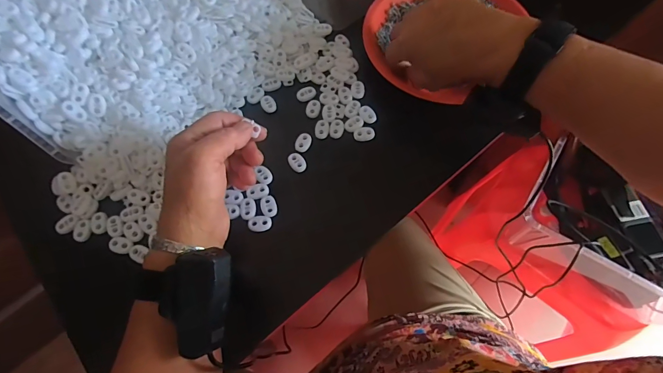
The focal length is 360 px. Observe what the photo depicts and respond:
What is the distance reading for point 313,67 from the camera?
0.423m

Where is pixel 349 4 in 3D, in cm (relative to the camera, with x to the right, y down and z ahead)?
(2.2, -22.5, 44.7)

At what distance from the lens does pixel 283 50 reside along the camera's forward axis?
1.377 ft

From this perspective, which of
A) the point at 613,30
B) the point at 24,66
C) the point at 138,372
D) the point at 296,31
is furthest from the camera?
the point at 613,30

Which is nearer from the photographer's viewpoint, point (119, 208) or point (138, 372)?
point (138, 372)

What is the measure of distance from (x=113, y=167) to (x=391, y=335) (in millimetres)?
337

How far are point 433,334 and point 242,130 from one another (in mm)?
287

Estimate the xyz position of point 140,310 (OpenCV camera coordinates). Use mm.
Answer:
(-136, 89, 254)

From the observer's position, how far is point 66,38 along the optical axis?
34.3cm

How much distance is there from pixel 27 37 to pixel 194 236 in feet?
0.837

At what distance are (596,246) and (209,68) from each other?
540mm

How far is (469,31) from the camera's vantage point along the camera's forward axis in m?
0.310

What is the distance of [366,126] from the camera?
39.3 cm

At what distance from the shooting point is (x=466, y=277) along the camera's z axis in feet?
2.469

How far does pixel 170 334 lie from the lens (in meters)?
0.247

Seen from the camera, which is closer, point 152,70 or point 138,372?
point 138,372

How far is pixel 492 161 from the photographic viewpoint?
3.407 feet

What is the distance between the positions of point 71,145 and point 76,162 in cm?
1.7

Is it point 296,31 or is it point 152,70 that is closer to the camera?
point 152,70

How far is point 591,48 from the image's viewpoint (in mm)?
284

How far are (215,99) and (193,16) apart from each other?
0.293ft

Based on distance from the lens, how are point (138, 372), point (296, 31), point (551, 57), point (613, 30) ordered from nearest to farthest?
point (138, 372)
point (551, 57)
point (296, 31)
point (613, 30)

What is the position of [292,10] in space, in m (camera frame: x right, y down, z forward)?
(-0.049, -0.219, 0.448)
